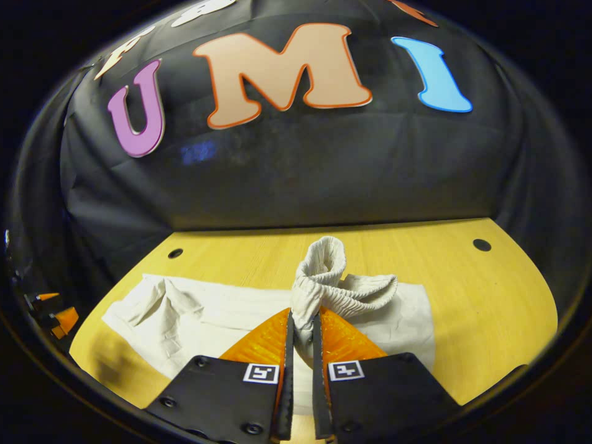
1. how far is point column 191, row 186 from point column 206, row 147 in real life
15.8 cm
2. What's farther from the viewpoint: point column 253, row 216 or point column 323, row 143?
Point column 253, row 216
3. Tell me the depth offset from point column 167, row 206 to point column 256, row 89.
-24.9 cm
